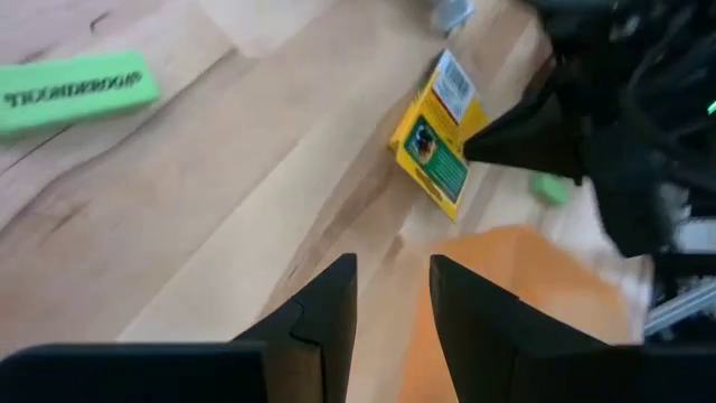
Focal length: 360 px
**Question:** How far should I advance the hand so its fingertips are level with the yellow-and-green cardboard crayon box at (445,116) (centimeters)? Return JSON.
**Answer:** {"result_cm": 18.0}

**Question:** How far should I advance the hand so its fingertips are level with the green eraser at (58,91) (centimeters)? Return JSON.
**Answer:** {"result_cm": 4.0}

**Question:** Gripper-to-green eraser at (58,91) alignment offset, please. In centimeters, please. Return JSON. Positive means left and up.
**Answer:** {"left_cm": 12.0, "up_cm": 5.0}

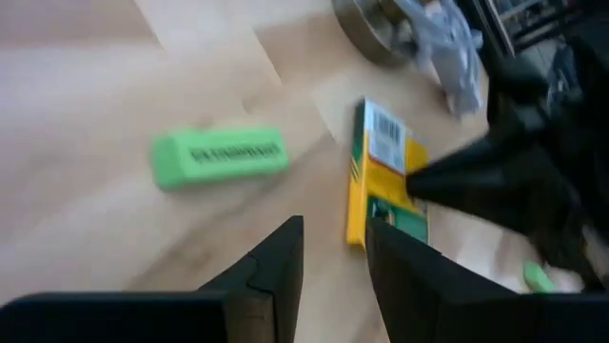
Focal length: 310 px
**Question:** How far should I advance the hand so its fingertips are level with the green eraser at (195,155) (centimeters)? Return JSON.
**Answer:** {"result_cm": 2.2}

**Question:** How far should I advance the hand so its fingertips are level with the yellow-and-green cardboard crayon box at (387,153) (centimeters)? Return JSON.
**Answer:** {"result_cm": 10.0}

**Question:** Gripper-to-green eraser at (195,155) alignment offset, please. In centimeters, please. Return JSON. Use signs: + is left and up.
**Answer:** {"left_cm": 5.5, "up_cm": 2.0}

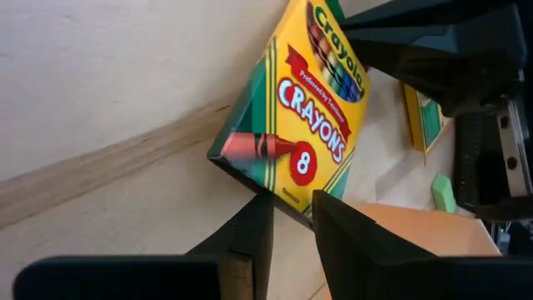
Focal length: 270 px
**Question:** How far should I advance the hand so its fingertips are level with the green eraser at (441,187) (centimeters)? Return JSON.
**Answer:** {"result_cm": 16.2}

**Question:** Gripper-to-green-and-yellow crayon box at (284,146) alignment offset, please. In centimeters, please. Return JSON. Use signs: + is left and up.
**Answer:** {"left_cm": 0.4, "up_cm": 2.1}

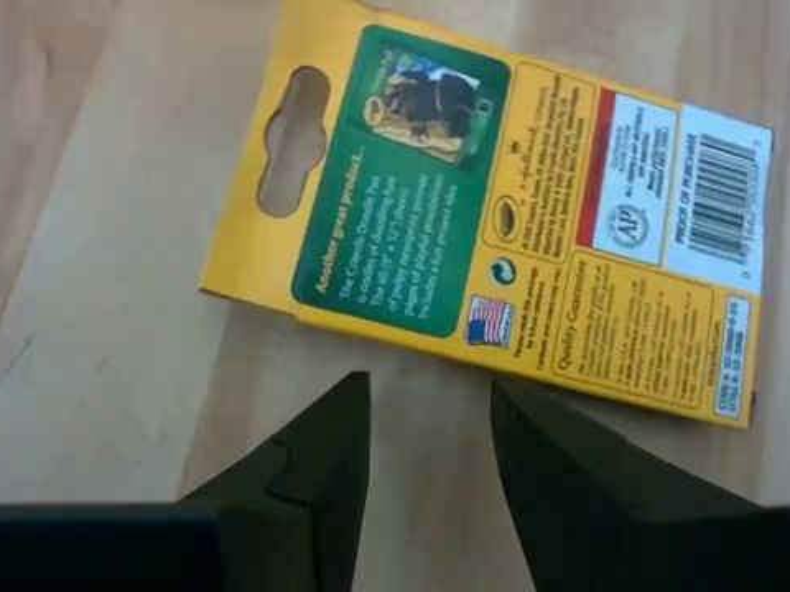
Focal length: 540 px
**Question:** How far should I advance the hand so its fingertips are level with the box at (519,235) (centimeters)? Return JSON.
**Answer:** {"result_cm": 1.2}

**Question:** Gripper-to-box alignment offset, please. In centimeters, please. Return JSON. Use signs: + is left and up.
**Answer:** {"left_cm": -1.8, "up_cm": 3.0}

